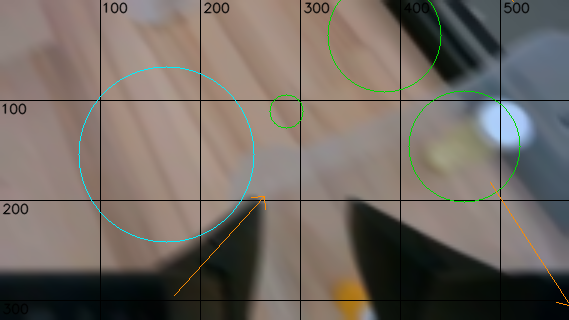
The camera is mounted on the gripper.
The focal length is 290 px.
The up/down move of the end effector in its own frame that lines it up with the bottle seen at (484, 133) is sixteen millimetres up.
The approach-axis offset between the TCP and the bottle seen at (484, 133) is fifty-two millimetres.
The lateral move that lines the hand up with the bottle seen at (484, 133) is ninety-seven millimetres right.
